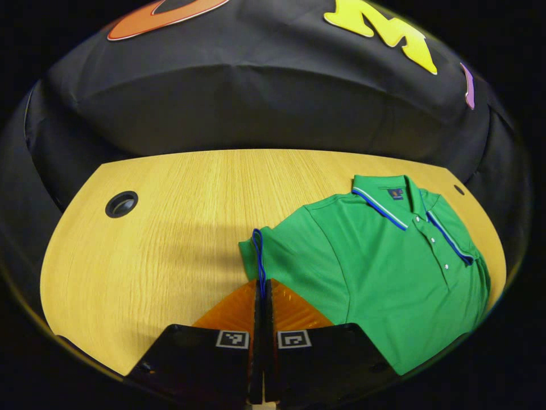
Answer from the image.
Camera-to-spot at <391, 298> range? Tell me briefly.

Depth: 4.8 in.

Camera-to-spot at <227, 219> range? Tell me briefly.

Depth: 7.0 in.

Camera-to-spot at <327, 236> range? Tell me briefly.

Depth: 7.1 in.

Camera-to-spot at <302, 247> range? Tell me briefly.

Depth: 6.6 in.

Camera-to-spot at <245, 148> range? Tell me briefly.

Depth: 12.4 in.

